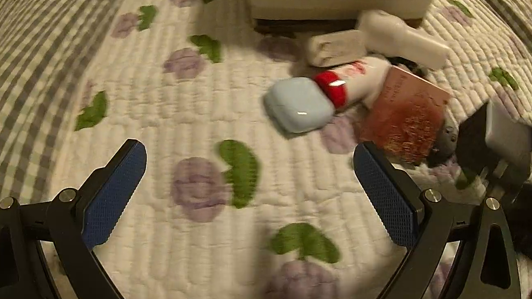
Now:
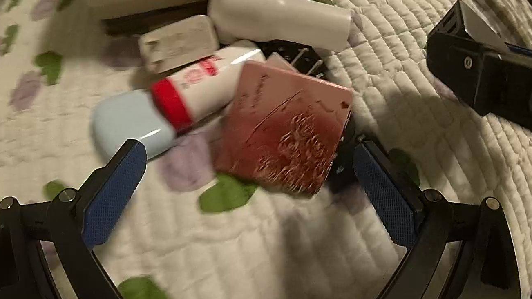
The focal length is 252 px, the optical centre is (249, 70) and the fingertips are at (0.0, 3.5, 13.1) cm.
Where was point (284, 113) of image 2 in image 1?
[410, 104]
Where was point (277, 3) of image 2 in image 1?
[405, 31]
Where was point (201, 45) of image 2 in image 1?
[354, 52]
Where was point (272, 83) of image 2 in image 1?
[407, 83]
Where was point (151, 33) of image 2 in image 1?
[319, 36]
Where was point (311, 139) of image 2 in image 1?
[425, 123]
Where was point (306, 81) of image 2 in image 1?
[426, 84]
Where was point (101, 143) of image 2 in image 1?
[277, 114]
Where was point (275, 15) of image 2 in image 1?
[403, 39]
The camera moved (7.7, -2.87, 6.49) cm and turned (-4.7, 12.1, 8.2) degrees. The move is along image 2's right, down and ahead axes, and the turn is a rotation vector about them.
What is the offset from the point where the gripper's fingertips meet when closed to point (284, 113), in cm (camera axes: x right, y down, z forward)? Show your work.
Same point in image 1: (410, 104)
Lens distortion: too large to triangulate
Estimated depth ≈ 13.8 cm
Right of the camera = (x - centre x) × depth / focal length = (284 - 249) × 13.8 / 252 = 1.9 cm
Down from the camera = (y - centre y) × depth / focal length = (113 - 70) × 13.8 / 252 = 2.4 cm
Offset = (right, down, depth) - fingertips = (1.9, 2.4, 13.8) - (0.0, 3.5, 13.1) = (1.9, -1.1, 0.7) cm
Is that point where the fingertips would close? maybe
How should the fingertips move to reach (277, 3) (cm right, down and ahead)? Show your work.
Same point in image 1: (405, 31)
Lens distortion: too large to triangulate
Estimated depth ≈ 16.8 cm
Right of the camera = (x - centre x) × depth / focal length = (277 - 249) × 16.8 / 252 = 1.9 cm
Down from the camera = (y - centre y) × depth / focal length = (3 - 70) × 16.8 / 252 = -4.5 cm
Offset = (right, down, depth) - fingertips = (1.9, -4.5, 16.8) - (0.0, 3.5, 13.1) = (1.9, -8.0, 3.7) cm
Is that point where the fingertips would close? no
